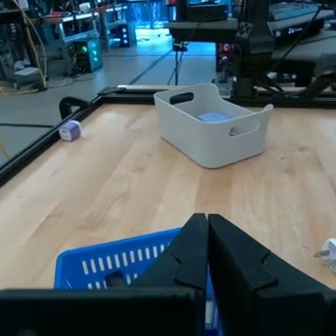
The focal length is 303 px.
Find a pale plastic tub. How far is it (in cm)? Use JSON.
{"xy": [214, 123], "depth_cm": 43.8}
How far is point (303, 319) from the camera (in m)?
0.041
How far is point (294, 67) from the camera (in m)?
0.930
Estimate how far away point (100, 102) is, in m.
0.786
